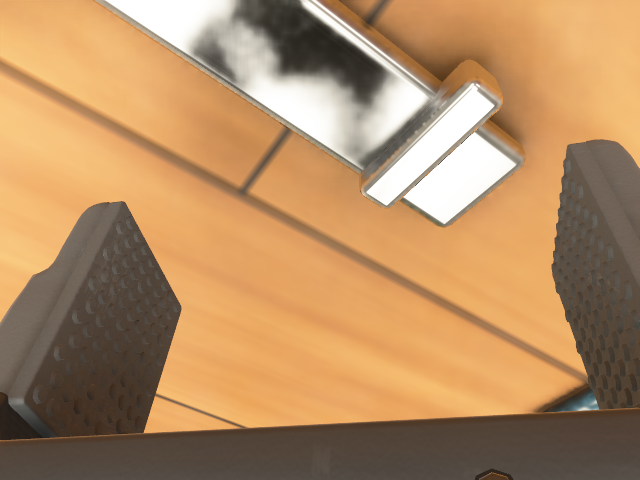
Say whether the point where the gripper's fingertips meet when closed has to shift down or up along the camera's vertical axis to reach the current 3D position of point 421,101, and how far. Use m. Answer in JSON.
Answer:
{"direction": "up", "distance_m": 0.035}

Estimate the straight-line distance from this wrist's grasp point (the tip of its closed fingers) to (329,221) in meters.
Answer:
0.055

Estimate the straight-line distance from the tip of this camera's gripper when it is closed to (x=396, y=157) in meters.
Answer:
0.030

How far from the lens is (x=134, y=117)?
0.535 feet

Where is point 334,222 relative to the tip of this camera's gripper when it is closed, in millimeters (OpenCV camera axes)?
(-1, -5, 55)

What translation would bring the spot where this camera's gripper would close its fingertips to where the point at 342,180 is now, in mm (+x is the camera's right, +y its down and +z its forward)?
(1, -18, 43)

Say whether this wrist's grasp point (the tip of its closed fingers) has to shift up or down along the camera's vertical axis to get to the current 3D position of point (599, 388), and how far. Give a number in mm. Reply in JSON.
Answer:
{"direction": "down", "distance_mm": 29}

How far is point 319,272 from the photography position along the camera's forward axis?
20.3cm

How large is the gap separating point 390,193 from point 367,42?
0.134 ft

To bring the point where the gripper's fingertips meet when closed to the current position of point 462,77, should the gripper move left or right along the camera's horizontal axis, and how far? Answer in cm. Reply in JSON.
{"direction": "right", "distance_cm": 2.9}

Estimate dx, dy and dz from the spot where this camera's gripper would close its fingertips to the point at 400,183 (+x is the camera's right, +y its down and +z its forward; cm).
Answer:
(1.6, -1.5, 2.1)

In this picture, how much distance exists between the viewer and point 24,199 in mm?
186

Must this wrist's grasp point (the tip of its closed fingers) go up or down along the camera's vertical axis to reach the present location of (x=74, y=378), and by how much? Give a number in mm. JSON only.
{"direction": "down", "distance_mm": 26}

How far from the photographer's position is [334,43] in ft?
0.442

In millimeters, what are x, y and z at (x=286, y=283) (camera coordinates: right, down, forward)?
(-12, 16, 208)

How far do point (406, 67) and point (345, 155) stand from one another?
3.0cm

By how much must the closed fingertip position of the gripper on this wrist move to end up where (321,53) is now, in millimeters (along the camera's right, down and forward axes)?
(-6, -45, 5)

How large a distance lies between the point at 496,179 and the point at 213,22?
0.286 ft

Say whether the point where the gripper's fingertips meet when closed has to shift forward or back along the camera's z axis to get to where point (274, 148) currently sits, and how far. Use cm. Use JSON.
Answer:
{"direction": "forward", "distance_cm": 3.7}

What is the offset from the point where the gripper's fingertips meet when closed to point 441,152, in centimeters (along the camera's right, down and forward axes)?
(2.6, -2.2, 1.3)
